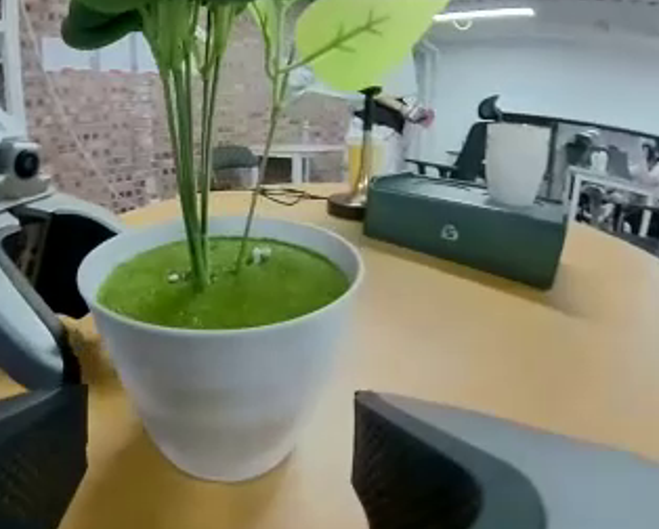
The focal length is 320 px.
camera depth of point column 13, row 137 (cm) = 12.0
range point column 273, row 143 to point column 129, row 139 (cm) = 144.8
distance camera to point column 263, row 240 (cm) = 16.6
point column 217, row 387 ↔ point column 263, row 240 distance (cm) = 9.4
extra depth of point column 129, row 139 over point column 217, row 387 (cm) = 169.8
